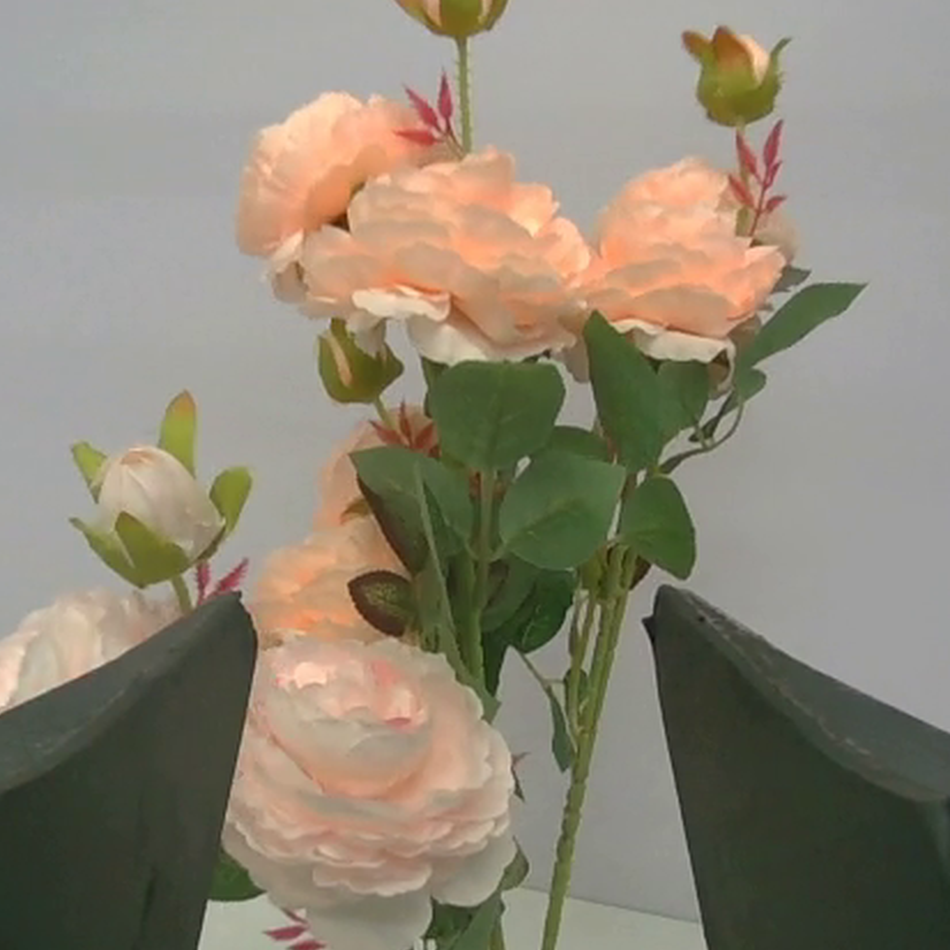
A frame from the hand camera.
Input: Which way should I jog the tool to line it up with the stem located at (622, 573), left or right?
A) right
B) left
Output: A) right
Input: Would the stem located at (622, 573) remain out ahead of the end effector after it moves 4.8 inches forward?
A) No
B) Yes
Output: A) No
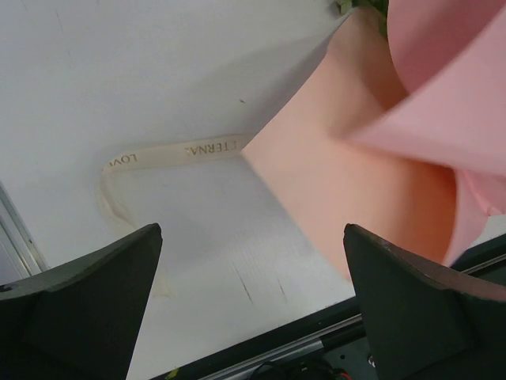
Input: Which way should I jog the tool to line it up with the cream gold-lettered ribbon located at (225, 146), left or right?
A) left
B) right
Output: A) left
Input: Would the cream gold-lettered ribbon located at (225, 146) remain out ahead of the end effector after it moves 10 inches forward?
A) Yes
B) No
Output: B) No
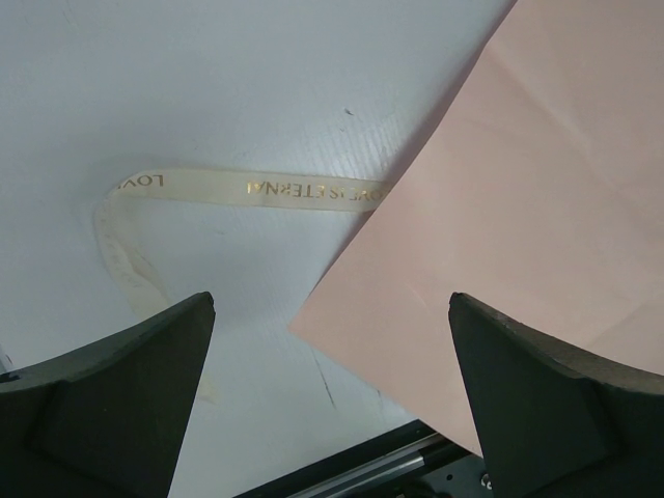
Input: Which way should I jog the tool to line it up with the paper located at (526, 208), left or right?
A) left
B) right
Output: B) right
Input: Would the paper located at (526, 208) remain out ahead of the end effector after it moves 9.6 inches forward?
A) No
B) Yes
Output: A) No
